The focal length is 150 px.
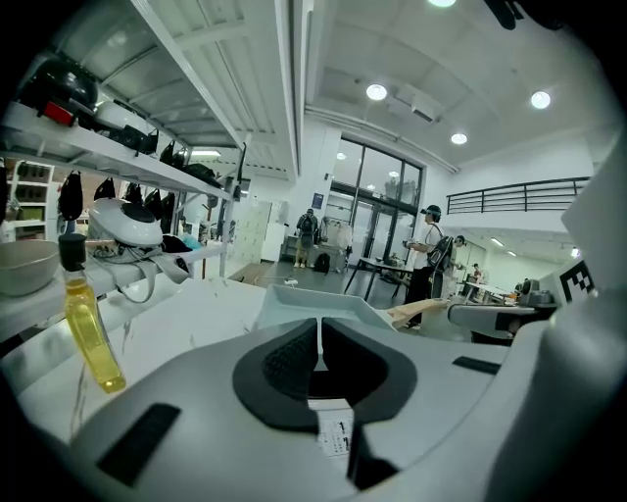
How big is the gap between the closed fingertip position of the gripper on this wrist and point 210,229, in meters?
1.13

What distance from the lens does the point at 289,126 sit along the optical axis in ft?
5.39

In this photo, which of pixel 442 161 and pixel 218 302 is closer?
pixel 218 302

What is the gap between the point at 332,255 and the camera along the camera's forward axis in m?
3.85

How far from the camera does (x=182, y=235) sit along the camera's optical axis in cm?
84.2

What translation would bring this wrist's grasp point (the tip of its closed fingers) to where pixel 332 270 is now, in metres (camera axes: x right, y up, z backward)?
(0.450, -0.523, -3.754)

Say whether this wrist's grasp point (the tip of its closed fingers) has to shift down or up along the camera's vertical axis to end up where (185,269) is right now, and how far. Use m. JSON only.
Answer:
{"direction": "down", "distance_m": 0.046}

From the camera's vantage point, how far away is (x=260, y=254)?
3.49m

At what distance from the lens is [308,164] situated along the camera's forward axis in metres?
3.83

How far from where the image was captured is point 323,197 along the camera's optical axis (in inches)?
157.59

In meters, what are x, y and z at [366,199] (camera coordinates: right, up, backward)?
(1.630, 1.544, -4.418)

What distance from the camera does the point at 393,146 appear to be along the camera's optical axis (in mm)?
4000

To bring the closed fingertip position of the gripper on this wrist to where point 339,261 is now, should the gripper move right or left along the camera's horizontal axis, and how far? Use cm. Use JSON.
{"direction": "right", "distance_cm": 63.6}

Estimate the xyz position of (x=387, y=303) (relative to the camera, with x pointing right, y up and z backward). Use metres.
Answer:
(1.308, -1.001, -2.442)

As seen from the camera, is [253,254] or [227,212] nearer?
[227,212]

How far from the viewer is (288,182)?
12.527ft

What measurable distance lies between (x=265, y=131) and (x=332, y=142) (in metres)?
2.51

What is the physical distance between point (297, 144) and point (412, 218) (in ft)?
14.63

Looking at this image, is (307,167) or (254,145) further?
(307,167)

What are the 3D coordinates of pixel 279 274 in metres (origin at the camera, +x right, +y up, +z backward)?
(-0.722, -0.523, -2.937)

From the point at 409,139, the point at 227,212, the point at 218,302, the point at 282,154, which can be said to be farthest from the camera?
the point at 409,139

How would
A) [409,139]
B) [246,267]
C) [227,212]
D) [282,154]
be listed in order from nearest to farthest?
[227,212]
[282,154]
[246,267]
[409,139]

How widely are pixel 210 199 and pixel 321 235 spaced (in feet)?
10.22

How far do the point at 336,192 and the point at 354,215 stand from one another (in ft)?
2.86

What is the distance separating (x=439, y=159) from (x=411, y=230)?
9.235ft

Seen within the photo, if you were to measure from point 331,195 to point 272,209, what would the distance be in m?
1.78

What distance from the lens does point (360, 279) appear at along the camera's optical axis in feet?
11.52
